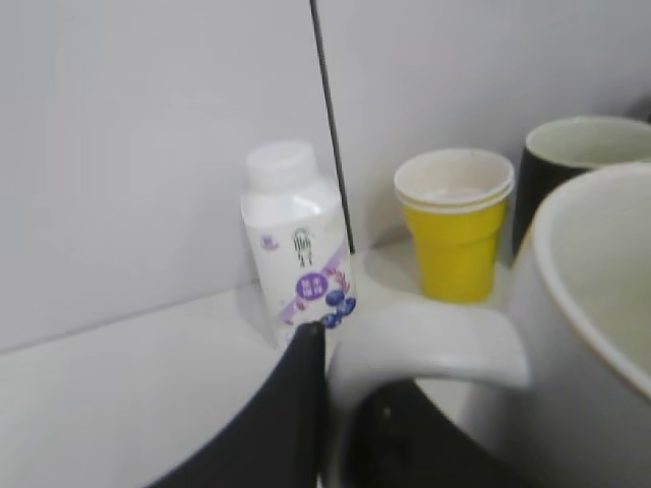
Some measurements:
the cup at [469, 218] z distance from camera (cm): 29
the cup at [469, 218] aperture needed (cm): 6
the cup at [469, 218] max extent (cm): 10
